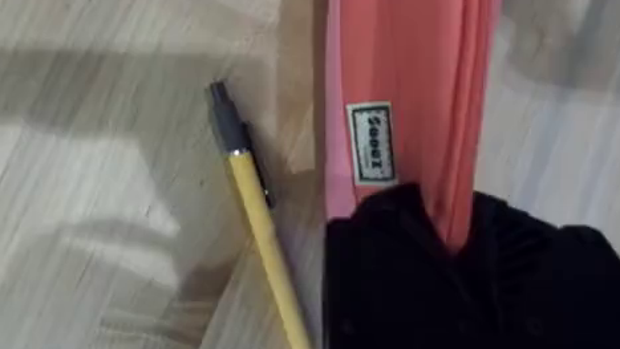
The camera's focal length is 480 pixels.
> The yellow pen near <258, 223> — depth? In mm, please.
228 millimetres
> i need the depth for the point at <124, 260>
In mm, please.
215 millimetres
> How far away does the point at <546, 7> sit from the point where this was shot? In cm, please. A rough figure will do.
30 centimetres
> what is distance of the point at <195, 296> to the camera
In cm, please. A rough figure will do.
23 centimetres
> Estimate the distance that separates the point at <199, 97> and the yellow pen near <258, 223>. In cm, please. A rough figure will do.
6 centimetres
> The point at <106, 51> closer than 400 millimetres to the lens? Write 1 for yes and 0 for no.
1
